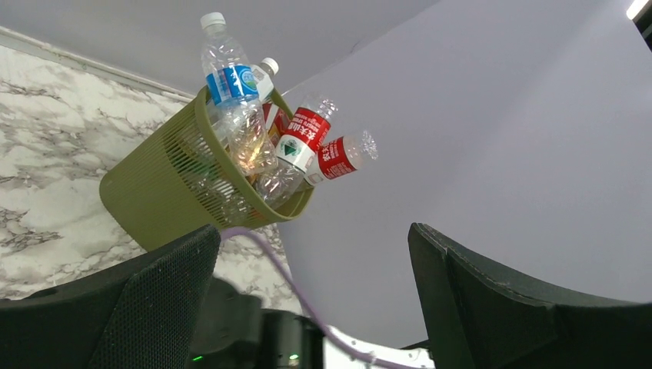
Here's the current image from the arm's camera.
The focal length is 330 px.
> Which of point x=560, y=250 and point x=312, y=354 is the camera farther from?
point x=560, y=250
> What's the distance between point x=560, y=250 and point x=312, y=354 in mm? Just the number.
649
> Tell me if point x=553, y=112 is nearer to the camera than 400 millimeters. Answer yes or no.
No.
